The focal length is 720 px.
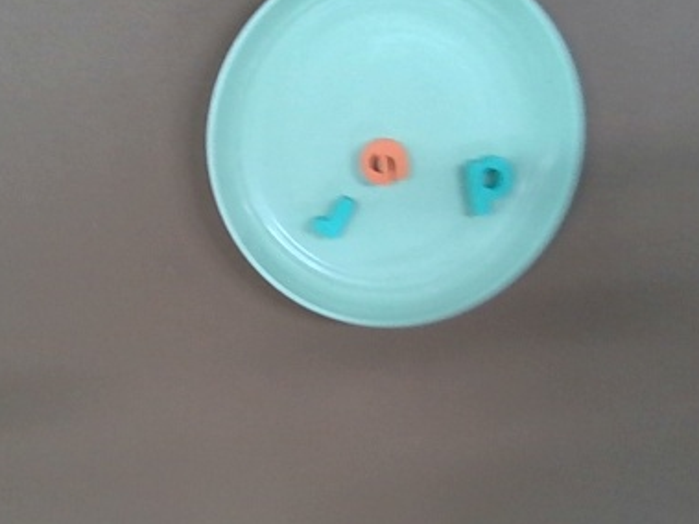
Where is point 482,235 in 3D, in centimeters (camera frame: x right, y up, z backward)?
(7.6, 1.5, -41.6)

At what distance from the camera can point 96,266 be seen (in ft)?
1.329

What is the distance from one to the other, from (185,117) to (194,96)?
0.040 feet

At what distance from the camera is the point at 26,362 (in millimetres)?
417

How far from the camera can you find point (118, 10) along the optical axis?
37.1cm

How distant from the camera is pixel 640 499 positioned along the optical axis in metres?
0.481

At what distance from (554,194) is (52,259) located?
0.934 feet

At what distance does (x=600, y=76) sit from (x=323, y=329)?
21.1cm

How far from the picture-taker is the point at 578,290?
437 millimetres

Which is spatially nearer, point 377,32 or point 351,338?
point 377,32

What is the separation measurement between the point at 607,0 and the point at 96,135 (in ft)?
0.936

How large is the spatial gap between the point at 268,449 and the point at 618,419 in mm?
225

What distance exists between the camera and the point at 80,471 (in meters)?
0.439

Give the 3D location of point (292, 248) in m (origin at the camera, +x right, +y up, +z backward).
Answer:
(-0.033, 0.008, -0.406)

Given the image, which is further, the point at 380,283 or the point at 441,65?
the point at 380,283

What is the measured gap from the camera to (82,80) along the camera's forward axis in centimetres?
37.8

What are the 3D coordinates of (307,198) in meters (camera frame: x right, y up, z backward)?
(-0.024, 0.035, -0.403)

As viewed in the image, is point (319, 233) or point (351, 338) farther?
point (351, 338)

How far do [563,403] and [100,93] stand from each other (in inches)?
13.10

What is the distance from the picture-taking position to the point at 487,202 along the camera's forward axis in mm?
406

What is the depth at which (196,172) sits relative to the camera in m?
0.396
